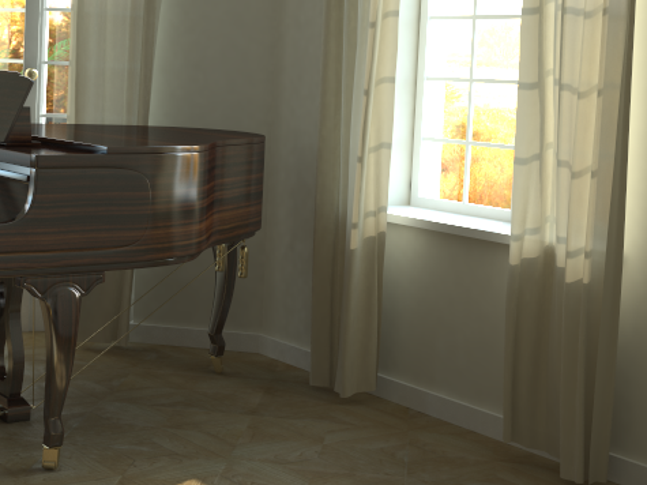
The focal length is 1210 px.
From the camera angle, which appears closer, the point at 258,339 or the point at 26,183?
the point at 26,183

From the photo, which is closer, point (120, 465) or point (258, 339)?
point (120, 465)

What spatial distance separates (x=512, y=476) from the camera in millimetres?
4733

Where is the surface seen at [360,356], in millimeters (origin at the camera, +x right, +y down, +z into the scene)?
(159, 506, 5526)

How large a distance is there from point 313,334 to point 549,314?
1254 mm

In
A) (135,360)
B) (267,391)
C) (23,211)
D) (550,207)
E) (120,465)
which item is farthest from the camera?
(135,360)

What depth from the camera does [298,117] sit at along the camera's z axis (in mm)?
6111

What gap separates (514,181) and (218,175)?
1.20m

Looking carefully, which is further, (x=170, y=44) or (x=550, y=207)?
(x=170, y=44)

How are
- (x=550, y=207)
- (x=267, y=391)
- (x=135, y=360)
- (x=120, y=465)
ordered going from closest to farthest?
1. (x=120, y=465)
2. (x=550, y=207)
3. (x=267, y=391)
4. (x=135, y=360)

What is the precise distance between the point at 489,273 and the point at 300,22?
1711 millimetres

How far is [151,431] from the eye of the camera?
4.95 m

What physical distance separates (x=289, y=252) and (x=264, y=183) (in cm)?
40

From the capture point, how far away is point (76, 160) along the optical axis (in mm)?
4217

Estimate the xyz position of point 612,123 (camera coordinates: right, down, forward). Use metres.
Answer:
(1.04, -0.44, 4.49)

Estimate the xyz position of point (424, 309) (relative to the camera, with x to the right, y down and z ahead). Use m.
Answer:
(0.44, 0.30, 5.50)

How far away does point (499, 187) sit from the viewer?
5544 millimetres

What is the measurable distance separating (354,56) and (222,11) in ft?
3.30

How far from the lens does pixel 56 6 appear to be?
6386 mm

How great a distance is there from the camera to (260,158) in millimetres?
5468

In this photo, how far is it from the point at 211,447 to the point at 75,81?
223 cm

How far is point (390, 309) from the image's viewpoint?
5668 millimetres

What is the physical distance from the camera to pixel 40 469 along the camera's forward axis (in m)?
4.40
